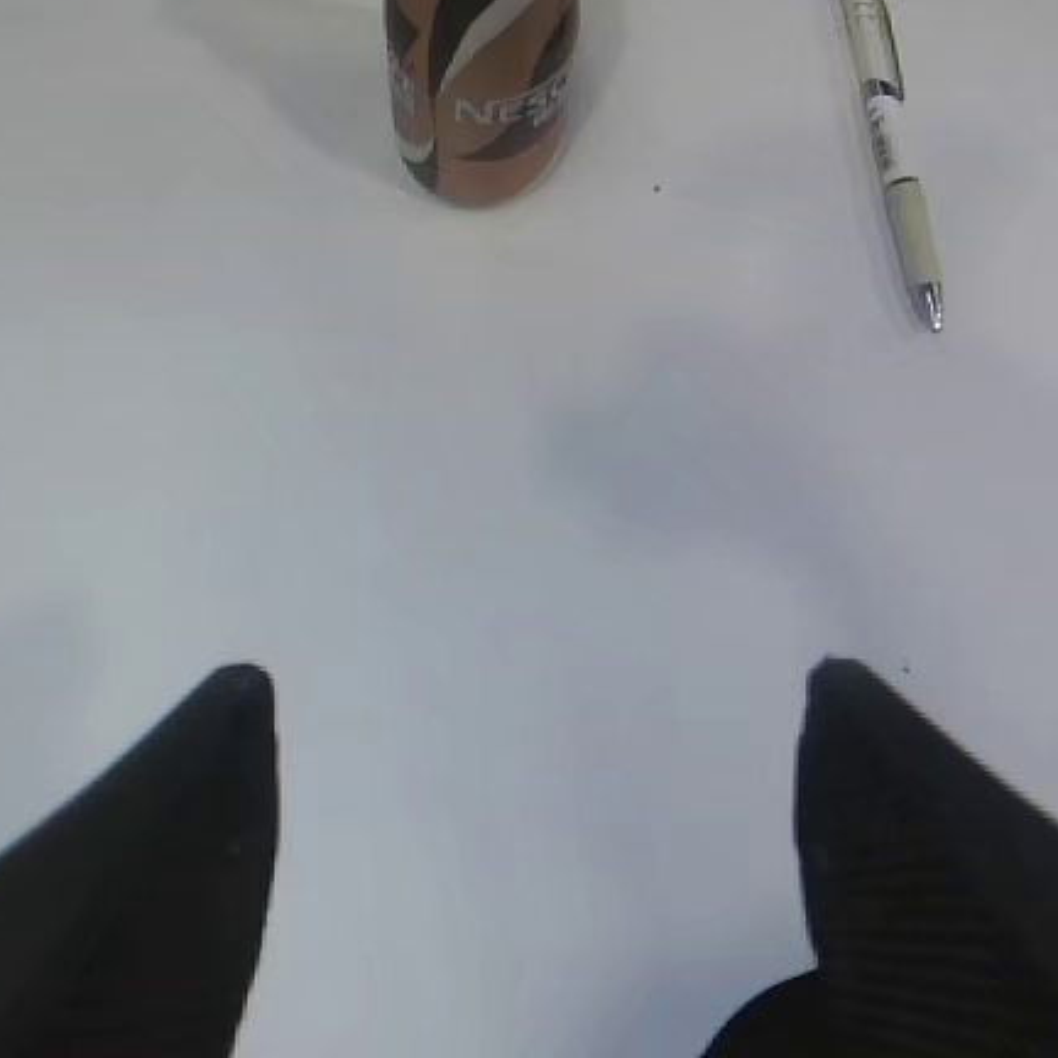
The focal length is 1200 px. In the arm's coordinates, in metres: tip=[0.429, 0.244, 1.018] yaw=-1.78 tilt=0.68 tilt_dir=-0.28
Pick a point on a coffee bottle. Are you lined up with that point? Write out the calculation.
Coffee bottle: pixel (481, 45)
Where the gripper would land if lowered vertically: (472, 791)
Gap right in the image ~ -0.005 m
Gap up in the image ~ 0.187 m
Image right, in the arm's axes = (cos(yaw), sin(yaw)) = (cos(-1.78), sin(-1.78)) = (-0.208, -0.978)
Image up, in the arm's axes = (-sin(yaw), cos(yaw)) = (0.978, -0.208)
Move = gap right * image right + gap up * image up = -0.005 * (-0.208, -0.978) + 0.187 * (0.978, -0.208) = (0.184, -0.034) m
Goal = tip + move = (0.429, 0.244) + (0.184, -0.034) = (0.613, 0.210) m
Length of the move = sqrt(0.184**2 + (-0.034)**2) = 0.187 m
Lined up (within 0.02 m)? 0.187 >= 0.02, so no
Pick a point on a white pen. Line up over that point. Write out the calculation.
White pen: pixel (887, 138)
Where the gripper would land if lowered vertically: (472, 791)
Gap right in the image ~ 0.138 m
Gap up in the image ~ 0.220 m
Image right, in the arm's axes = (cos(yaw), sin(yaw)) = (cos(-1.78), sin(-1.78)) = (-0.208, -0.978)
Image up, in the arm's axes = (-sin(yaw), cos(yaw)) = (0.978, -0.208)
Move = gap right * image right + gap up * image up = 0.138 * (-0.208, -0.978) + 0.220 * (0.978, -0.208) = (0.186, -0.181) m
Goal = tip + move = (0.429, 0.244) + (0.186, -0.181) = (0.615, 0.063) m
Length of the move = sqrt(0.186**2 + (-0.181)**2) = 0.260 m
Already lined up (within 0.02 m)? 0.260 >= 0.02, so no
